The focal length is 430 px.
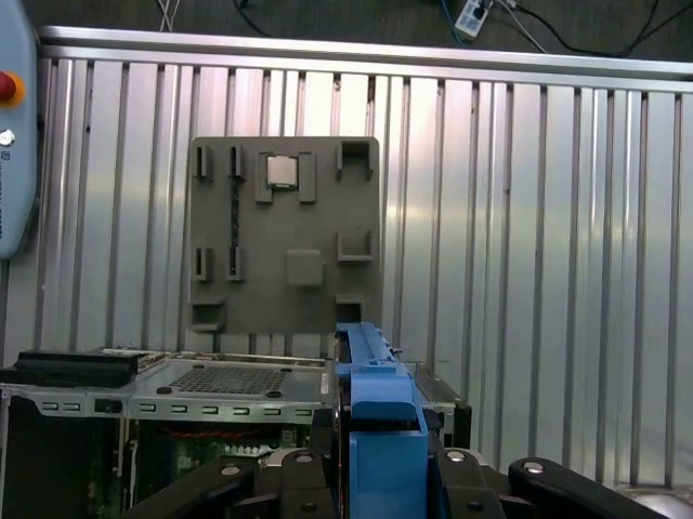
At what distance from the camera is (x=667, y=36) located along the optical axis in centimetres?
138.5

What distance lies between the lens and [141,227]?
48.0 cm

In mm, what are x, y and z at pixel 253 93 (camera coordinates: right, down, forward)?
(-102, -195, 487)

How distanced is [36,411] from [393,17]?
4.617ft

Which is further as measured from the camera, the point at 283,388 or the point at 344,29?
the point at 344,29

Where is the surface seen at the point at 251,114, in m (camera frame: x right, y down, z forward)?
(-0.105, -0.171, 0.487)

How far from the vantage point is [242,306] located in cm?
46.9

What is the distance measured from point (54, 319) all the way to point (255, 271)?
23.2 centimetres

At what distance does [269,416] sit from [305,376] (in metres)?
0.080

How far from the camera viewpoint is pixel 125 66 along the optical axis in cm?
48.9

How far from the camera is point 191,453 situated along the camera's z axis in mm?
454

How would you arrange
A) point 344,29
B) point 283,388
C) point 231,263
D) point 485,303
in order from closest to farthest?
point 283,388 → point 231,263 → point 485,303 → point 344,29

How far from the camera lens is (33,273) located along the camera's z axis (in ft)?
1.559

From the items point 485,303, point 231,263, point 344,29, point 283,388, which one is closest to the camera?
point 283,388

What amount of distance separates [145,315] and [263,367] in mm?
164

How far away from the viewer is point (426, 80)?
493 millimetres

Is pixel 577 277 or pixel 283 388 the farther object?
pixel 577 277

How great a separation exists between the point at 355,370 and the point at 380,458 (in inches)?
1.22

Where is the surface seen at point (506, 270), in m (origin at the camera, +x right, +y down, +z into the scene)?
(0.184, 0.007, 0.488)

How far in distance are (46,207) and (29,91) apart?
0.400 ft

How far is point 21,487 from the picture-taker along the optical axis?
1.090 feet

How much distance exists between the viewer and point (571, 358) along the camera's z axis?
486mm

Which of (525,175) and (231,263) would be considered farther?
(525,175)
